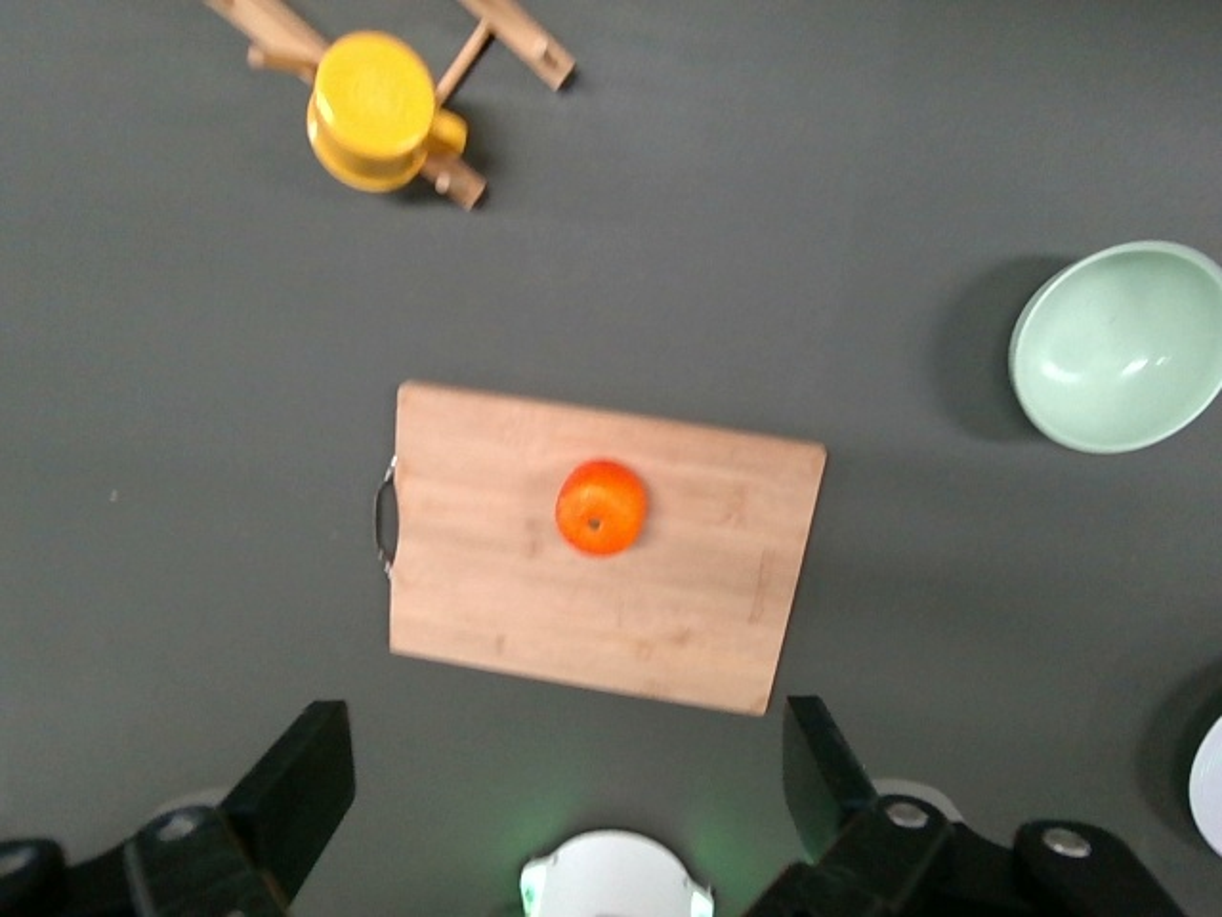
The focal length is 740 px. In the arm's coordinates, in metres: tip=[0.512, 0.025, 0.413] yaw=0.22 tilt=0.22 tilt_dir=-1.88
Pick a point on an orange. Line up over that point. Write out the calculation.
Orange: at (604, 501)
Spot straight below the gripper: (663, 397)
Gap right in the picture ~ -0.039 m
Gap up in the picture ~ -0.062 m
Picture right, in the arm's axes = (cos(yaw), sin(yaw)) = (cos(0.22), sin(0.22)) = (0.976, 0.218)
Picture up, in the arm's axes = (-sin(yaw), cos(yaw)) = (-0.218, 0.976)
Move = gap right * picture right + gap up * picture up = -0.039 * (0.976, 0.218) + (-0.062) * (-0.218, 0.976) = (-0.025, -0.069) m
New position = tip + move = (0.512, 0.025) + (-0.025, -0.069) = (0.487, -0.044) m
Distance to move = sqrt((-0.025)**2 + (-0.069)**2) = 0.073 m
Lined up before moving (within 0.02 m)? 0.073 >= 0.02, so no
